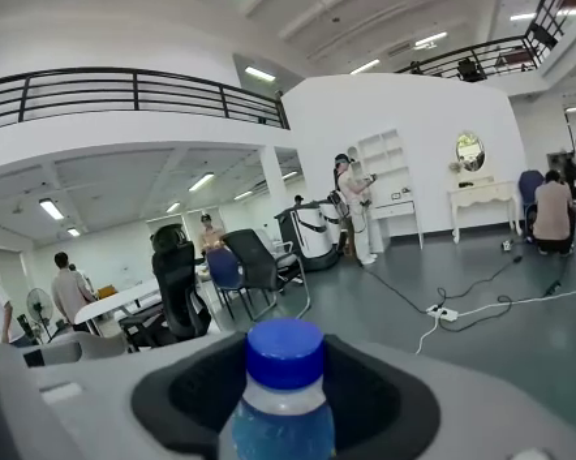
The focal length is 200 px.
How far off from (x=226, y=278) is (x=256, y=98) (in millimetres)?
4265

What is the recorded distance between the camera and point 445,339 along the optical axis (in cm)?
97.1

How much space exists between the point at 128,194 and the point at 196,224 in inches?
119.10

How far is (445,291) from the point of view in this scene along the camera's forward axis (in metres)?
1.47

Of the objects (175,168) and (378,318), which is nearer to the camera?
(378,318)

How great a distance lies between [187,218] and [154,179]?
9.977ft

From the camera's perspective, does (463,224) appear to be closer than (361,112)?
Yes

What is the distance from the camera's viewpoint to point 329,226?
11.165ft

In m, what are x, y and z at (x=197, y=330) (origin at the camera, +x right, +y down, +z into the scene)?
(-0.644, 0.713, 1.229)

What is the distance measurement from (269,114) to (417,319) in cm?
473.3

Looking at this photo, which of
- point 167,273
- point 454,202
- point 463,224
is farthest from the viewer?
point 463,224

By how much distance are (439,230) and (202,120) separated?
4238mm

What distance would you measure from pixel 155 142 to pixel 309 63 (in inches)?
254.80

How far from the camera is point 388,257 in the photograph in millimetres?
2773

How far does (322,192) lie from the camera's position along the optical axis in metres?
4.12

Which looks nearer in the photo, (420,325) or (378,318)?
(420,325)

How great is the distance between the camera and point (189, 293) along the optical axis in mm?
1298

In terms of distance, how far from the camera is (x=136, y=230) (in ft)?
19.10

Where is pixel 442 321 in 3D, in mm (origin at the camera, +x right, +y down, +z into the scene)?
(1124, 653, 1136)

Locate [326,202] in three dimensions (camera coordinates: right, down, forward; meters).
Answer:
(0.699, -0.500, 3.534)

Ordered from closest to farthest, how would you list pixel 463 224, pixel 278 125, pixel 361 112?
pixel 463 224 → pixel 361 112 → pixel 278 125

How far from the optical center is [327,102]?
3.55 m

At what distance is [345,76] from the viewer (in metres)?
3.18
